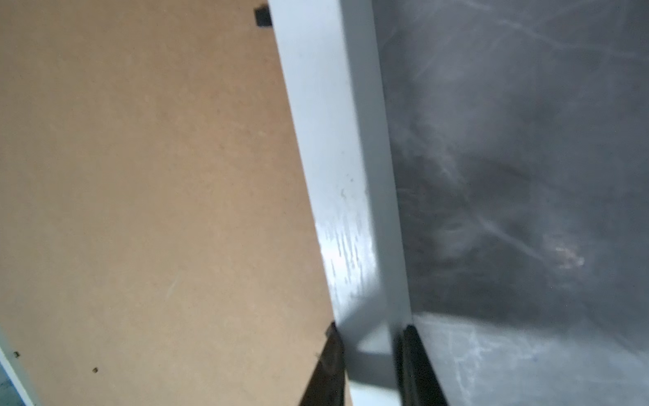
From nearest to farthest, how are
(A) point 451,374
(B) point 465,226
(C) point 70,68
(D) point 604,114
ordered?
1. (D) point 604,114
2. (B) point 465,226
3. (A) point 451,374
4. (C) point 70,68

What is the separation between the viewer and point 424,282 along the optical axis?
0.320 feet

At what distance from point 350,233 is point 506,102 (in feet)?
0.180

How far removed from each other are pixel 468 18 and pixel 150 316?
0.738 ft

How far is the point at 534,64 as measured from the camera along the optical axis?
0.062 meters

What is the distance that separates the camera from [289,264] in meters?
0.126

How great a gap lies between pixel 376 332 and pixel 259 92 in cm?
8.7

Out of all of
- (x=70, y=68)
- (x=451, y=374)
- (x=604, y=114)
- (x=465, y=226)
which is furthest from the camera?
(x=70, y=68)

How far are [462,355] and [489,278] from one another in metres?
0.034

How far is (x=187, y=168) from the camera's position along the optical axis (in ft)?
0.446

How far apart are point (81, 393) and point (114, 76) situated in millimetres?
295

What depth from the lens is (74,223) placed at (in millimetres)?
201

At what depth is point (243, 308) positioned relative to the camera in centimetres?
15.1

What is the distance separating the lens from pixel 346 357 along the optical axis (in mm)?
90

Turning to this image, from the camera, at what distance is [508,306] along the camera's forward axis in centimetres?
8.5

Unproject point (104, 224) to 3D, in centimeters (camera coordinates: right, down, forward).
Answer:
(-12.5, 1.1, 18.5)

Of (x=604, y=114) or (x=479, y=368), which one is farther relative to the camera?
(x=479, y=368)

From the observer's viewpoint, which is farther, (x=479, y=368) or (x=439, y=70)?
(x=479, y=368)

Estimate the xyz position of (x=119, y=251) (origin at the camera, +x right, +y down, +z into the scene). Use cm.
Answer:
(-11.9, 2.6, 18.8)

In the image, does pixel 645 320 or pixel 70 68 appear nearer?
pixel 645 320

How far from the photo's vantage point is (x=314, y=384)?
71mm

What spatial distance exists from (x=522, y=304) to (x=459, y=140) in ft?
0.182

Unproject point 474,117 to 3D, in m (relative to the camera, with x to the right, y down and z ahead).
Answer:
(0.044, -0.023, 0.072)
